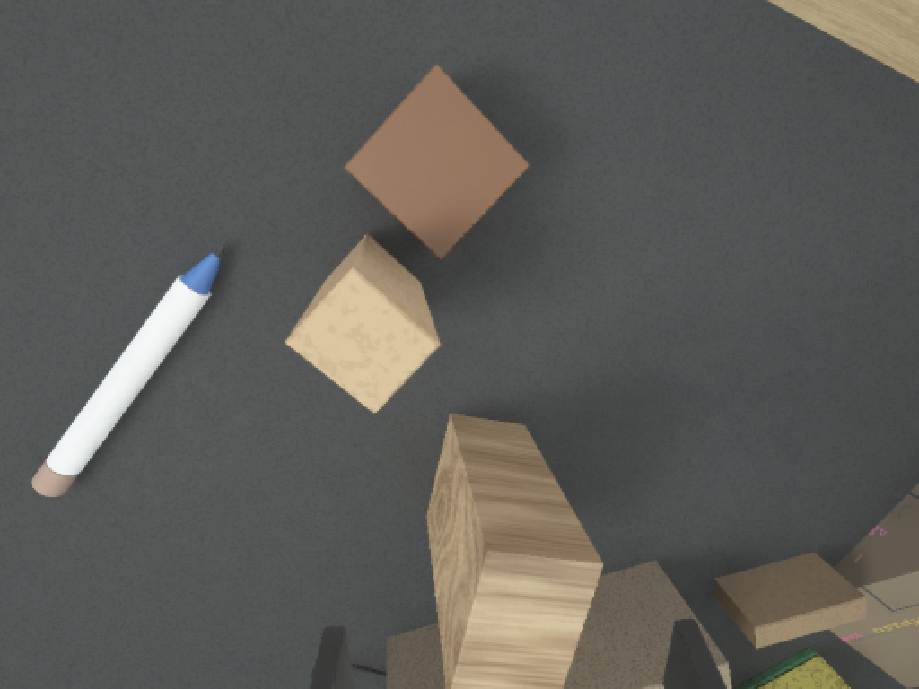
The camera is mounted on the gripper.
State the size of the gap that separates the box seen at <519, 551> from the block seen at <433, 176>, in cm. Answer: 8.1 centimetres.
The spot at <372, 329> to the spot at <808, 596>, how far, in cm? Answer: 29.0 centimetres.
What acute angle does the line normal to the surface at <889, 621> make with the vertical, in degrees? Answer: 29°.
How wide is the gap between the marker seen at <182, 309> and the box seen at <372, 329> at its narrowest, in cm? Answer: 4.2 centimetres.
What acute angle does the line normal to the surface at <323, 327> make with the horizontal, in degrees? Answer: 90°.
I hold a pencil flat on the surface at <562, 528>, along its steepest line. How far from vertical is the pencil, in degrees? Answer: 0°.
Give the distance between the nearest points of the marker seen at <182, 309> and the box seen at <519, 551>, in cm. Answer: 12.1 centimetres.
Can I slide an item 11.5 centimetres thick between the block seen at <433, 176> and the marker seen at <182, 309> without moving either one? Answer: No.
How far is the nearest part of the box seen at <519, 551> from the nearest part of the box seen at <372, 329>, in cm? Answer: 5.6 centimetres.
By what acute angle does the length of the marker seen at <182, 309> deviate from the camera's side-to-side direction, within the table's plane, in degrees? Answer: 50°.
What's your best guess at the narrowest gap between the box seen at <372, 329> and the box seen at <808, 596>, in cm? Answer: 24.1 centimetres.
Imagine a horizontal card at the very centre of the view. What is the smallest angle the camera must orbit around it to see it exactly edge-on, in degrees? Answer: 73°.
